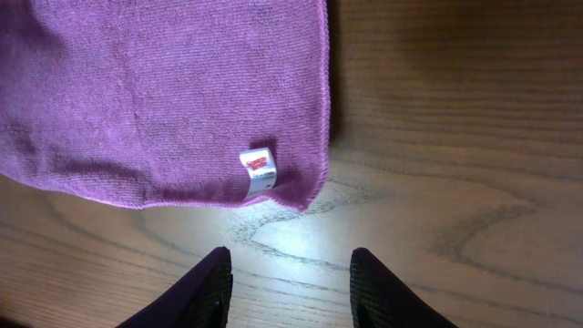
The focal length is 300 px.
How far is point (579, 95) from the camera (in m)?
0.155
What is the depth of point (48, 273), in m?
0.282
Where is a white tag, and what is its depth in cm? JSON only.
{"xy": [260, 170], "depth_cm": 19.4}
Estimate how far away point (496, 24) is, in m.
0.154
